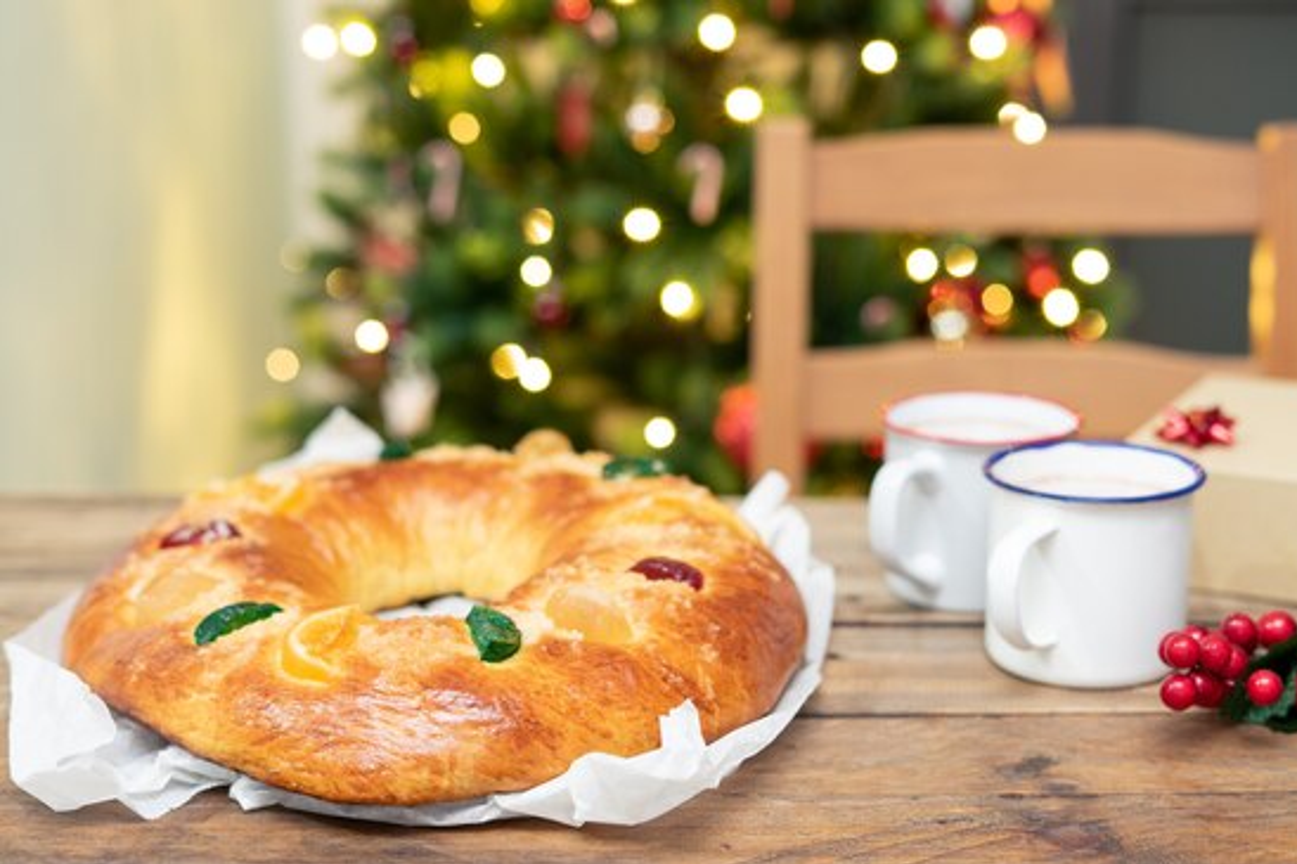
**Question:** How much jaw opening does the white enamel mug at <1087, 559> require (m)? Tell me briefly.
**Answer:** Just about 0.09 m.

**Question:** Which is at less depth: the chair slat at <1037, 185> or the golden brown crust? Tell me briefly.
**Answer:** The golden brown crust, it seems.

**Question:** What would a ruler say the chair slat at <1037, 185> is, lengthwise (m)? Tell me briefly.
**Answer:** Around 0.27 m long.

**Question:** Okay, the enamel mug with red rim at <947, 488> versus the wooden chair: which one's closer to the camera? Tell me briefly.
**Answer:** The enamel mug with red rim is nearer.

**Question:** How much distance separates the camera from the white enamel mug at <1087, 559> (m)? Tell me briefly.
**Answer:** I'd say 1.15 m.

